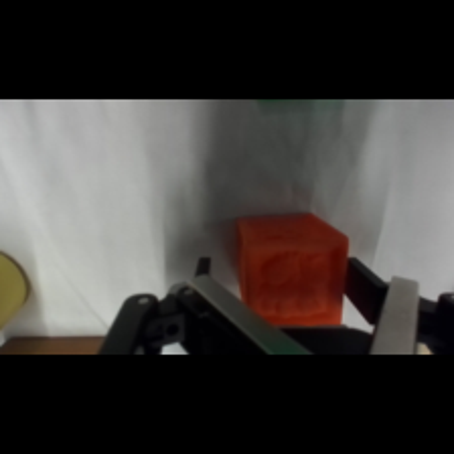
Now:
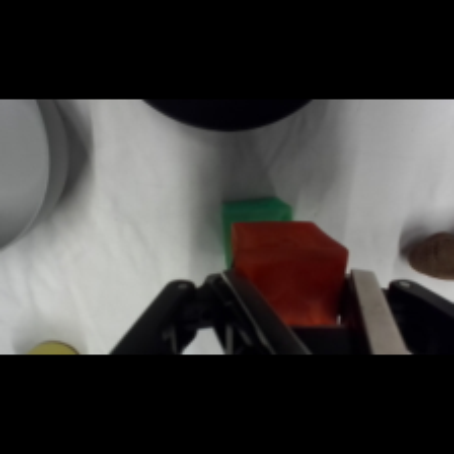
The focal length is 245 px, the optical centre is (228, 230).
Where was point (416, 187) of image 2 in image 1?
out of view
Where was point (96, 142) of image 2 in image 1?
out of view
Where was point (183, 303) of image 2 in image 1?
on the gripper
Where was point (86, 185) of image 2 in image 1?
out of view
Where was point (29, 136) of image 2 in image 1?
out of view
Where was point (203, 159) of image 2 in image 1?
out of view
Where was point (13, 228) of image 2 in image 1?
out of view
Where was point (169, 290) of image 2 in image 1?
on the gripper
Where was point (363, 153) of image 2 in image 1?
out of view
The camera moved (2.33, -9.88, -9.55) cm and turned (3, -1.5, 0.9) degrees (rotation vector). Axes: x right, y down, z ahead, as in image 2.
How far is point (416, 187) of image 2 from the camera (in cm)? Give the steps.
Match in image 1: out of view, so can't triangulate
Depth by eye ≈ 23.6 cm
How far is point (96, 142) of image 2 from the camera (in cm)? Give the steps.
Match in image 1: out of view, so can't triangulate
Depth by eye ≈ 21.8 cm
